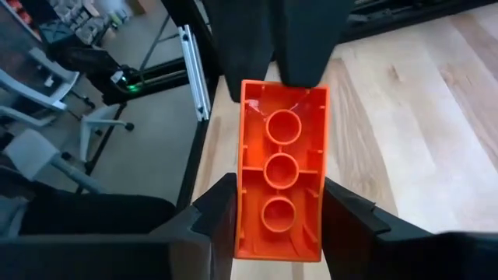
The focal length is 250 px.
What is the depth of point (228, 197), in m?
0.081
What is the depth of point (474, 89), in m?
0.281
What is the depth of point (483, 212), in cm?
21.2
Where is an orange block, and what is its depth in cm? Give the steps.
Position in the image: (284, 112)
Endpoints: (238, 169), (324, 173)
Apparent size = sqrt((324 - 238)**2 + (173 - 169)**2) = 86 px
Physical size ~ 3.0 cm
Depth = focal length * physical size / apparent size = 250 * 3.0 / 86 = 8.7 cm
